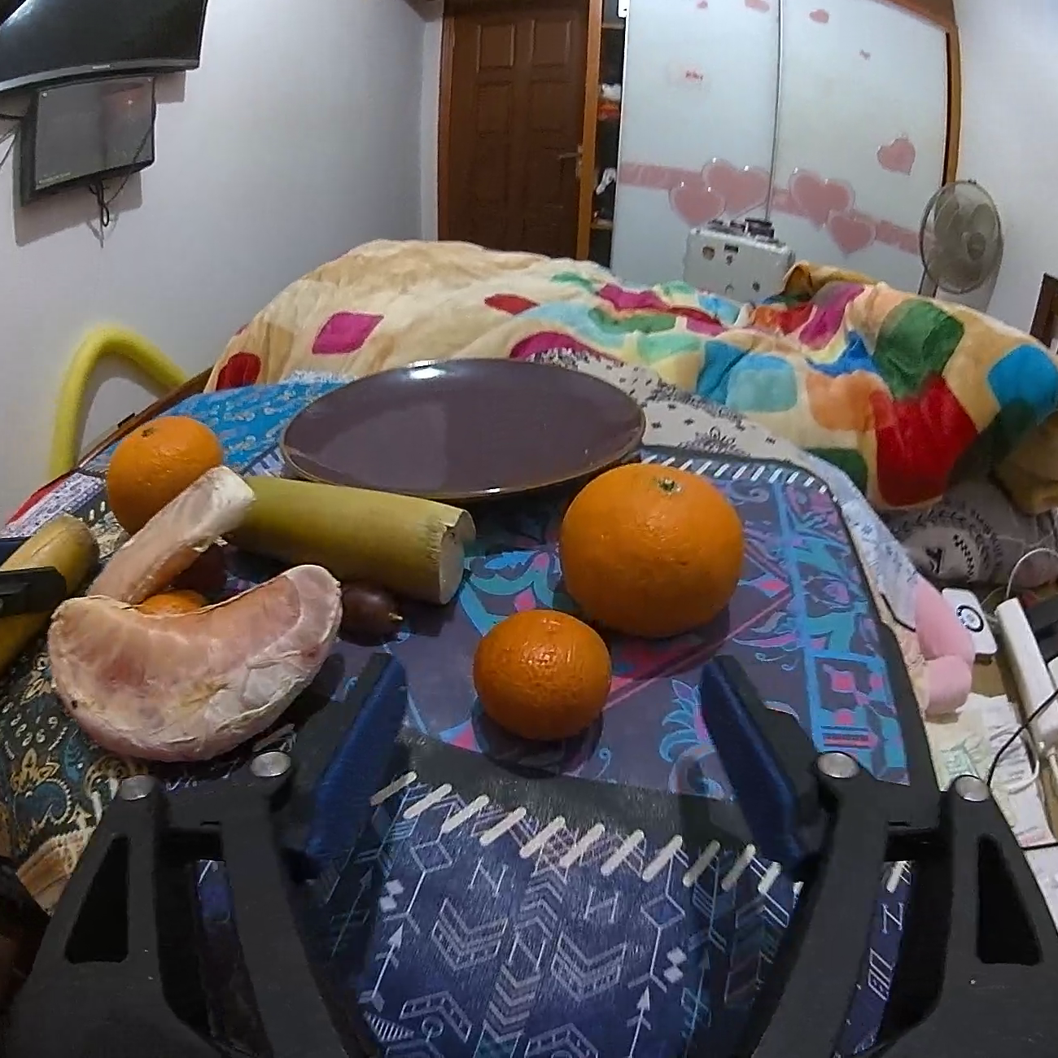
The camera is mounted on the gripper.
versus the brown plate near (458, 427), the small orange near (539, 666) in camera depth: closer
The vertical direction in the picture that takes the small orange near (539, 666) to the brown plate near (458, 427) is up.
